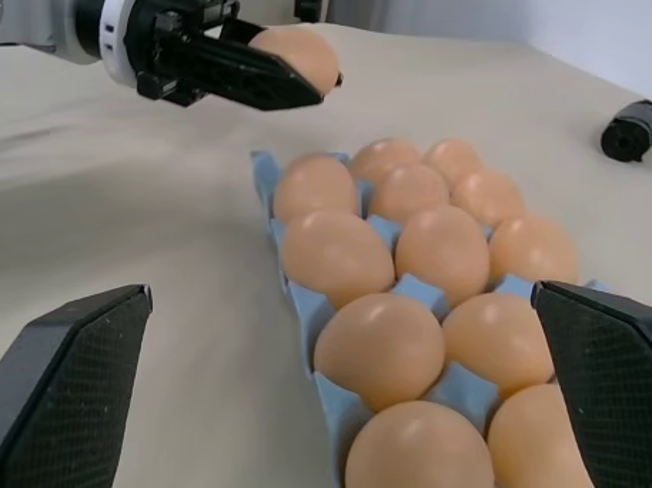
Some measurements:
- Which is closer to where the photo was taken from, the spot at column 578, row 405 or the spot at column 508, row 283? Tell me briefly.
- Going with the spot at column 578, row 405.
- Looking at this photo, is the spot at column 42, row 477 farther from the camera than the spot at column 247, row 371? (Y/N)
- N.
- What distance separates the spot at column 231, row 393 from the spot at column 127, row 273? Report lengths in centimetres. Tell me briefly.
- Somewhere around 8.5 centimetres.
- Tell me which of the spot at column 231, row 393 and the spot at column 127, row 273 is more distant from the lens. Answer in a sentence.
- The spot at column 127, row 273 is further away.
- Estimate the camera's range to the spot at column 33, row 408. Report lengths in centimetres. Answer in a sentence.
- That's 6.0 centimetres.
